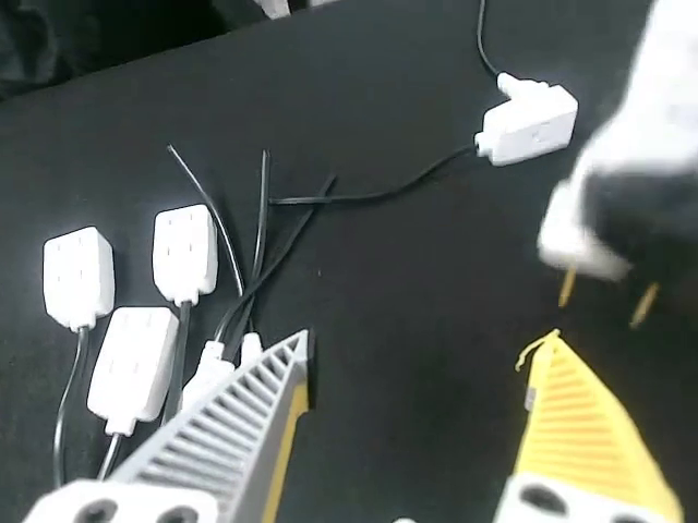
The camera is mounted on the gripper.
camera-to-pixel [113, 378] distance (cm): 22.8
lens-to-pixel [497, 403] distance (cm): 22.2
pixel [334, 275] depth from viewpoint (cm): 27.0
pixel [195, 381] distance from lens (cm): 23.0
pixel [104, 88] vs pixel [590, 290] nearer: pixel [590, 290]
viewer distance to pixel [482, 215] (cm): 28.5
